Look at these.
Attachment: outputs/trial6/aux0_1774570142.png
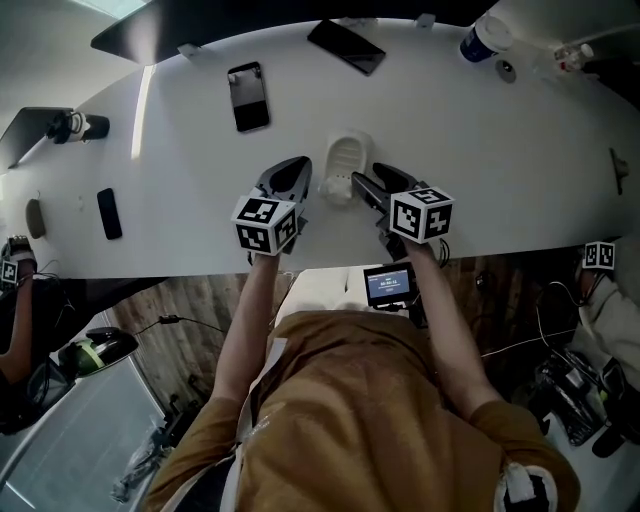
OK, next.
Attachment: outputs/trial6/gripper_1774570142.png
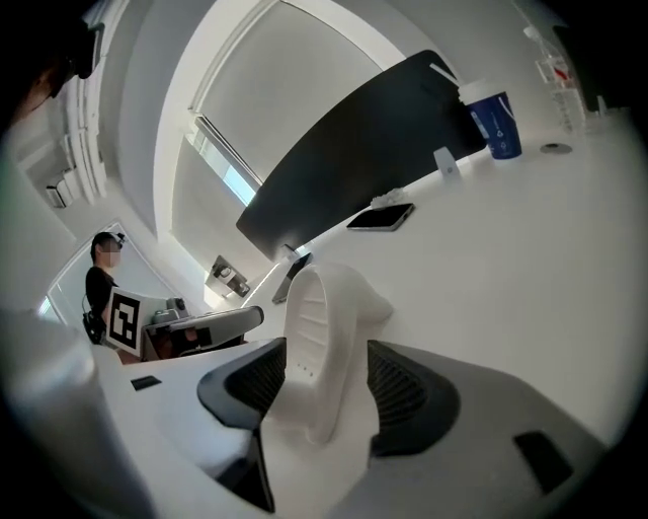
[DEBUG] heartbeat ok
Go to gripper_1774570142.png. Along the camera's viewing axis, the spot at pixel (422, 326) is 11.5 centimeters out.
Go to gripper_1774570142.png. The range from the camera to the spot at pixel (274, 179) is 39.0 centimeters.
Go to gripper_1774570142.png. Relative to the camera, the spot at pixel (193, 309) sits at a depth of 125.8 centimeters.
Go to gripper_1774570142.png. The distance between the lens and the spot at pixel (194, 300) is 132.4 centimeters.
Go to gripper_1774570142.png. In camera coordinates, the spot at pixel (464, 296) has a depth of 10.4 centimeters.
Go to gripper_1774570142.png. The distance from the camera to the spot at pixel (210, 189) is 73.5 centimeters.
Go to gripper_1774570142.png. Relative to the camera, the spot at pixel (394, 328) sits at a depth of 13.3 centimeters.
